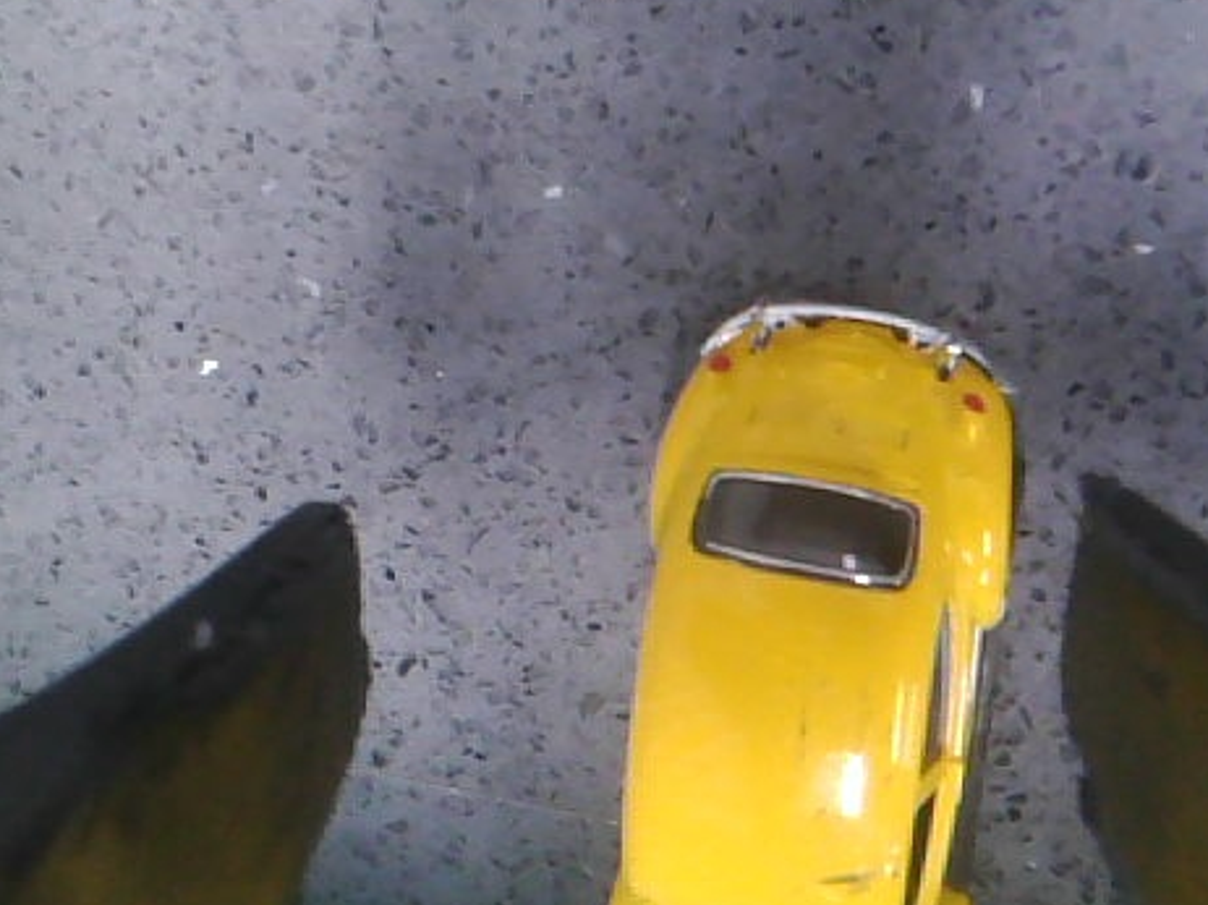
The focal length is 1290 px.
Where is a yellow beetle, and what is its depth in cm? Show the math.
Position in the image: (838, 482)
Endpoints: (645, 627), (981, 663)
Span in the image = √((981 − 645)² + (663 − 627)²) = 338 px
Real span ≈ 3.6 cm
Distance from the camera = focal length × real span / span in the image = 1290 × 3.6 / 338 = 13.7 cm
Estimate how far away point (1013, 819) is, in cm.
17.0
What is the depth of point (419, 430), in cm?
19.1
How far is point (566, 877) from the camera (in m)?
0.193
